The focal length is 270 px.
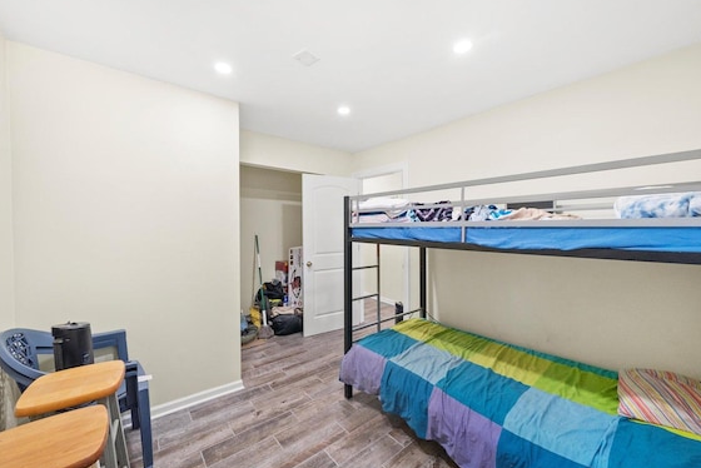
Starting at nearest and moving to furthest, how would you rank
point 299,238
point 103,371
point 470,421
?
point 103,371, point 470,421, point 299,238

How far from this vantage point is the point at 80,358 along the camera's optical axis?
4.64 ft

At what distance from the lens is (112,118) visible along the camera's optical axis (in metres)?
1.76

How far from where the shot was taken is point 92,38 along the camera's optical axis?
4.86ft

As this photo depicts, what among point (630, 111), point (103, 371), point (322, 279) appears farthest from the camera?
point (322, 279)

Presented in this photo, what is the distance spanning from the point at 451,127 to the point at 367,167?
1209 mm

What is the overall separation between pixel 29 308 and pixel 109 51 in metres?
1.58

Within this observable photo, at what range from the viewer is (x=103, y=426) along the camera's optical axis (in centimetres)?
84

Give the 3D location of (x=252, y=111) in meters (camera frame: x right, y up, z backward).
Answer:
(-0.89, 1.11, -2.42)

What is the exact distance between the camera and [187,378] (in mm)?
2086

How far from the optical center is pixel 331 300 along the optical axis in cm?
350

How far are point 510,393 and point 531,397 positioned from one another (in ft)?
0.34

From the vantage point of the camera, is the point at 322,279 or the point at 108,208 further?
the point at 322,279

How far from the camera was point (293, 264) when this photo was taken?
13.1 ft

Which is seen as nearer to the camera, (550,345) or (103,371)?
(103,371)

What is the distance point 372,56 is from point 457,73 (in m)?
0.62

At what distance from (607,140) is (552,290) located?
43.6 inches

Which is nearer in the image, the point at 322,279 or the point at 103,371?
the point at 103,371

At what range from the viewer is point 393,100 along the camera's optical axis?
2252mm

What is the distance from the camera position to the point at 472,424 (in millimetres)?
1382

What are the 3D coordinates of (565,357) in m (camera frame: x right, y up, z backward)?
(1.59, -0.91, -2.02)

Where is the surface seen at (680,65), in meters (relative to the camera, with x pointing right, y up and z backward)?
(1.93, 0.99, -1.56)

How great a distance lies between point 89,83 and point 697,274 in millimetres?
3817
